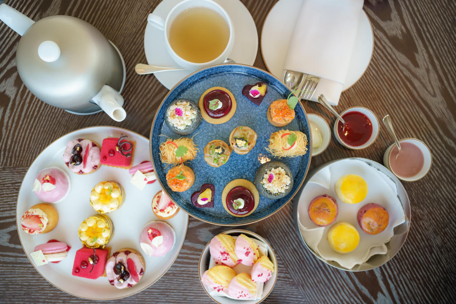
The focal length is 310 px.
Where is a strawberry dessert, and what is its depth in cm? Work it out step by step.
Location: (125, 268)
Opposite edges: (112, 285), (138, 252)
Size in pixels = √((138 − 112)² + (285 − 252)²) = 42 px
Actual size ≈ 5.9 cm
Distance from the camera = focal length × actual size ÷ size in pixels = 310 × 5.9 ÷ 42 = 43.5 cm
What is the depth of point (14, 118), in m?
0.459
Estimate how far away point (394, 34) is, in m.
0.451
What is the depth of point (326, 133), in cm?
43.8
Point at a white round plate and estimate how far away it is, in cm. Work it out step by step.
Location: (84, 209)
Opposite edges: (64, 136), (129, 294)
Size in pixels = √((129 − 64)² + (294 − 136)²) = 171 px
Actual size ≈ 25.2 cm
Distance from the camera = focal length × actual size ÷ size in pixels = 310 × 25.2 ÷ 171 = 45.7 cm
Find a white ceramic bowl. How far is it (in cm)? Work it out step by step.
Location: (424, 154)
Opposite edges: (383, 156), (431, 160)
Size in pixels = √((431 − 383)² + (160 − 156)²) = 48 px
Actual size ≈ 6.8 cm
Distance from the camera = focal length × actual size ÷ size in pixels = 310 × 6.8 ÷ 48 = 43.9 cm
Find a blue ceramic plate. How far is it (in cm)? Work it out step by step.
Location: (222, 132)
Opposite edges: (221, 224), (237, 64)
Size in pixels = √((237 − 221)² + (224 − 64)²) = 161 px
Actual size ≈ 20.1 cm
Distance from the camera = focal length × actual size ÷ size in pixels = 310 × 20.1 ÷ 161 = 38.7 cm
